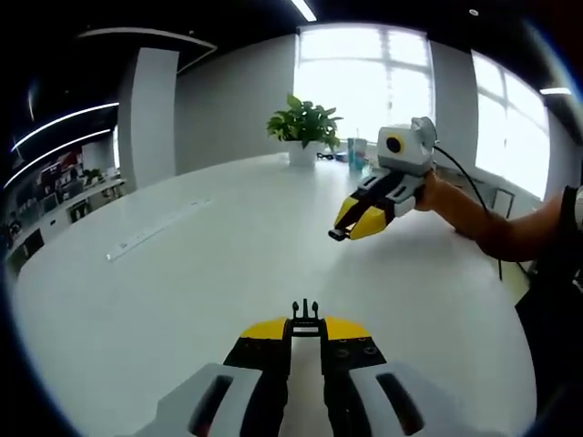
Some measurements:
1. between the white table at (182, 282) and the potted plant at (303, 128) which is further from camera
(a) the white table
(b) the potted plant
b
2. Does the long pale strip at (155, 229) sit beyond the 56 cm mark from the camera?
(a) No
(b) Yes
a
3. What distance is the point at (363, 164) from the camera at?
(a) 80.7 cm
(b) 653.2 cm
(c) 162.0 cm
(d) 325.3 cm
a
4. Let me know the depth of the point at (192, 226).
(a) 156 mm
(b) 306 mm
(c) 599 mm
b
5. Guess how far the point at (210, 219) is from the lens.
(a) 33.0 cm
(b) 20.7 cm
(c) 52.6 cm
a
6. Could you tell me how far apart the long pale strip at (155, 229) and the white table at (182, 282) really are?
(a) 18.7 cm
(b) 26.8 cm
a
